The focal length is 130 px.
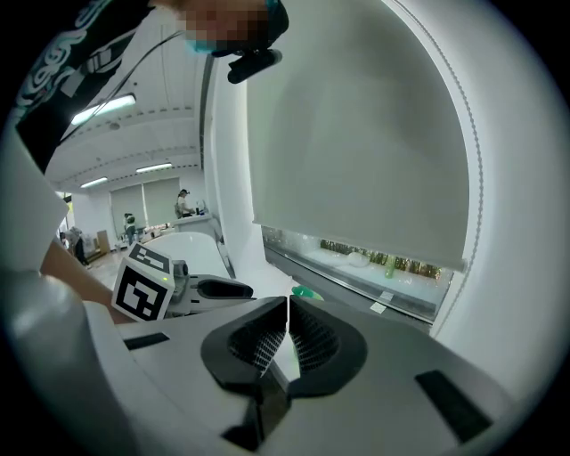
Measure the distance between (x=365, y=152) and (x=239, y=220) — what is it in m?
0.684

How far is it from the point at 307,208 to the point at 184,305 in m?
0.328

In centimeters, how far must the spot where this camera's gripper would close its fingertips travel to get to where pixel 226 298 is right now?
10.8

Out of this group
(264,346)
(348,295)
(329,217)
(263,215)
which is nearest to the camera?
(264,346)

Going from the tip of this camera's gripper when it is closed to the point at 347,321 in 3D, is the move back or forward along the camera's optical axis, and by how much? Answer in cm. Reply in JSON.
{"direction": "back", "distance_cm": 4.4}

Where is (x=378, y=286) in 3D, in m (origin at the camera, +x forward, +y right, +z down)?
(0.450, 0.368, 0.231)

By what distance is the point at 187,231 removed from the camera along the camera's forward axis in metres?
1.437

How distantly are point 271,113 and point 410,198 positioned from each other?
0.539 meters

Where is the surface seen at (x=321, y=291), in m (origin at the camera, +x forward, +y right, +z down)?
(0.503, 0.139, 0.254)

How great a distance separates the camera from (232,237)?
734mm

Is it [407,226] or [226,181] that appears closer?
[407,226]

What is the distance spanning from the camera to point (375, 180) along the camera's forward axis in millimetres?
197

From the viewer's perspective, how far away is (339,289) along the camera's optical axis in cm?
48.7

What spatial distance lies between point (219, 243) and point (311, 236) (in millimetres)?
1500

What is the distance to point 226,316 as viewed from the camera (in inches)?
2.67

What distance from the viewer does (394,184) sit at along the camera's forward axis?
171mm

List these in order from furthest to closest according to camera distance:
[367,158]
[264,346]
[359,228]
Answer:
[359,228]
[367,158]
[264,346]

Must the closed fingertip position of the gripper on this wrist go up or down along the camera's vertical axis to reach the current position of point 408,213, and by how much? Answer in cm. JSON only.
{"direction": "up", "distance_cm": 7.6}

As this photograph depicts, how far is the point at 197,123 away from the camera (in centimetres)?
204.5

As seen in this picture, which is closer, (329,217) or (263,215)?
(329,217)

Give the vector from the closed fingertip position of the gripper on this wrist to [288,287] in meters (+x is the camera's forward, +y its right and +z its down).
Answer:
(0.519, 0.014, 0.234)

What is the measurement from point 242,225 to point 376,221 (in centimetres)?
68.2

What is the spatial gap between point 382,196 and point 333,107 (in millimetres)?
217

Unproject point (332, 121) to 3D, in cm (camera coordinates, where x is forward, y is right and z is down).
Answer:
(23.4, 9.8, -23.0)

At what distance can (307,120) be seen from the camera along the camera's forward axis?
0.291 meters

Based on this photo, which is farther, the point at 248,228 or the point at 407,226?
the point at 248,228

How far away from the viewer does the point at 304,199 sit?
36.3 centimetres
